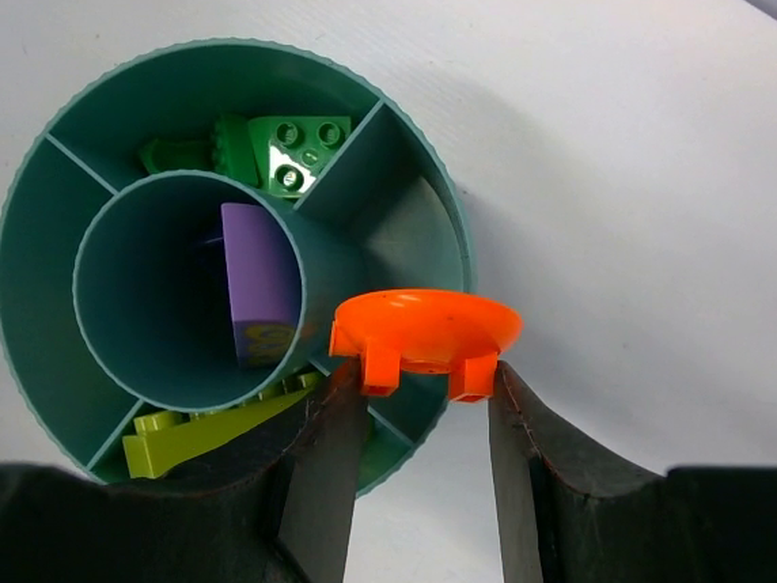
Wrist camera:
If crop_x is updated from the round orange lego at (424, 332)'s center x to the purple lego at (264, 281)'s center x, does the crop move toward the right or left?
Left
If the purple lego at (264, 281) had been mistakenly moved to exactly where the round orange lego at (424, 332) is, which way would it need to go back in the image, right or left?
Left
